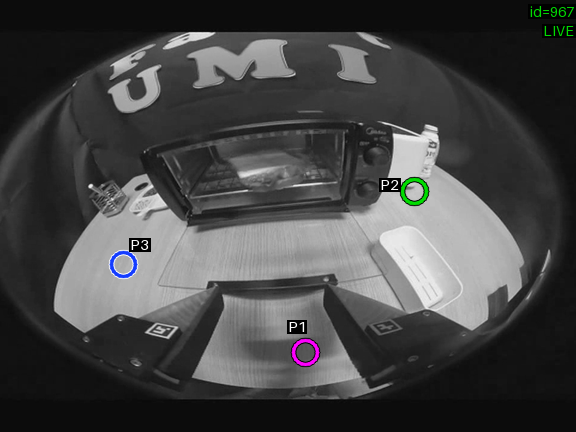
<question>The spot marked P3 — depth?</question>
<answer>roughly 285 mm</answer>
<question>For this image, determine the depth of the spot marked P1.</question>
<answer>roughly 170 mm</answer>
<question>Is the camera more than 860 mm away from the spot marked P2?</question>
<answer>no</answer>
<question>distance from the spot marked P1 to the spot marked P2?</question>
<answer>roughly 426 mm</answer>
